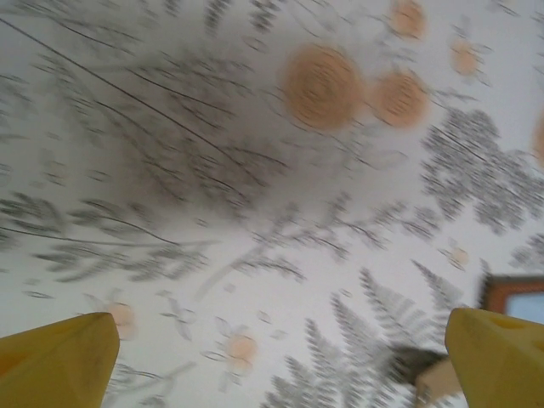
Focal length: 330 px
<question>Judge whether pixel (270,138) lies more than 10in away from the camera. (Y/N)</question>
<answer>N</answer>
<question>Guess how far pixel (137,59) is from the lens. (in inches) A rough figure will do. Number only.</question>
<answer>6</answer>
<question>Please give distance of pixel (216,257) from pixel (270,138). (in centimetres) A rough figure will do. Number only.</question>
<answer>6</answer>
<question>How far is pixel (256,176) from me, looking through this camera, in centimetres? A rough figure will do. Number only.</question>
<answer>15</answer>
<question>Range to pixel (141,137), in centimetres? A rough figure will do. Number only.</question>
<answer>14</answer>
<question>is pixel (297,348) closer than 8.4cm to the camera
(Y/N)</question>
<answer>N</answer>
